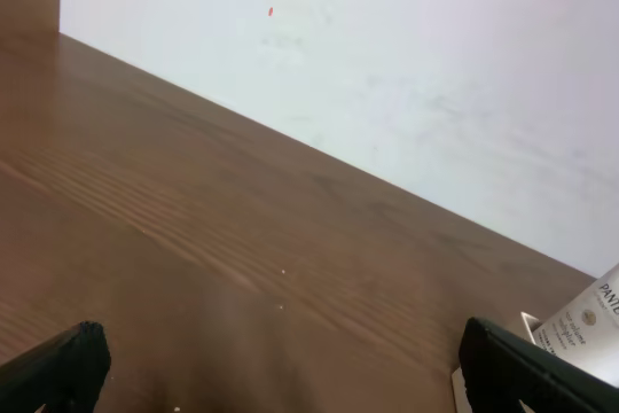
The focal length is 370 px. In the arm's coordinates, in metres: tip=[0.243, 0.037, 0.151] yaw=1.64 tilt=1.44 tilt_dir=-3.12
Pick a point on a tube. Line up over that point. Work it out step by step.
Tube: pixel (600, 327)
Where the gripper would land: below the picture
Error right in the picture: about 0.220 m
Error up in the picture: about 0.083 m
Picture right, in the arm's axes = (cos(yaw), sin(yaw)) = (cos(1.64), sin(1.64)) = (-0.069, 0.998)
Picture up, in the arm's axes = (-sin(yaw), cos(yaw)) = (-0.998, -0.069)
Move = error right * picture right + error up * picture up = 0.220 * (-0.069, 0.998) + 0.083 * (-0.998, -0.069) = (-0.098, 0.214) m
Goal = tip + move = (0.243, 0.037) + (-0.098, 0.214) = (0.145, 0.251) m
Distance to move = sqrt((-0.098)^2 + 0.214^2) = 0.235 m
Lined up already (within 0.02 m)? 0.235 >= 0.02, so no
